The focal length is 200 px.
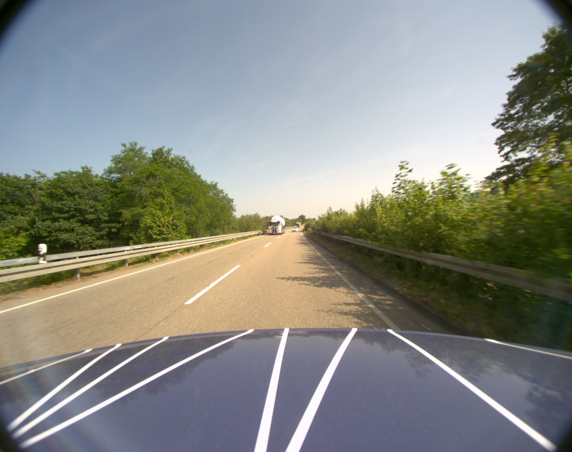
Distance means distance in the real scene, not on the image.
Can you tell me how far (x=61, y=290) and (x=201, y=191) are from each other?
2741 centimetres

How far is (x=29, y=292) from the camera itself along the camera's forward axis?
5858 millimetres

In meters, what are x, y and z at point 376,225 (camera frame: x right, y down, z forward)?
(3.07, -0.08, 6.87)

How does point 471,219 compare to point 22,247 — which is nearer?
point 471,219

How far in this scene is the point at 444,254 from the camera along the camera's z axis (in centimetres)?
454

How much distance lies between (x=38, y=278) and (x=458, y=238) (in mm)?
10395

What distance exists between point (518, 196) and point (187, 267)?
33.5ft

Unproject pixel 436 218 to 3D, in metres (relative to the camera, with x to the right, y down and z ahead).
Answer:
(3.22, -0.20, 4.31)

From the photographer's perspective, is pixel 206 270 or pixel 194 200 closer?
pixel 206 270

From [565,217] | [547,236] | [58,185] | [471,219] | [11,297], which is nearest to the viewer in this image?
[547,236]

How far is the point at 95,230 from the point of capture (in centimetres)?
2359

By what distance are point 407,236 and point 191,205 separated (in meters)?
28.4

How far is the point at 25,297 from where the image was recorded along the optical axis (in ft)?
18.4

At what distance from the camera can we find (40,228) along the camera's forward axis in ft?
77.3

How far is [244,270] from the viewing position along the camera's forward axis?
804 centimetres

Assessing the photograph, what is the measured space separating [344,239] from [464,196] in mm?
7385

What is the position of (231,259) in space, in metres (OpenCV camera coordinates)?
(-2.98, 1.68, 10.71)

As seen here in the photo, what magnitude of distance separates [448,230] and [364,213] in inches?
172

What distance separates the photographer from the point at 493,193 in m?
3.62

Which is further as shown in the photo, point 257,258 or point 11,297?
point 257,258

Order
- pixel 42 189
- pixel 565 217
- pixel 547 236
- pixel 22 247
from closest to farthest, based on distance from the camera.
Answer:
1. pixel 547 236
2. pixel 565 217
3. pixel 22 247
4. pixel 42 189

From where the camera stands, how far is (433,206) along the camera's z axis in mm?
4598

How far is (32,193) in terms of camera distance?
81.7 feet
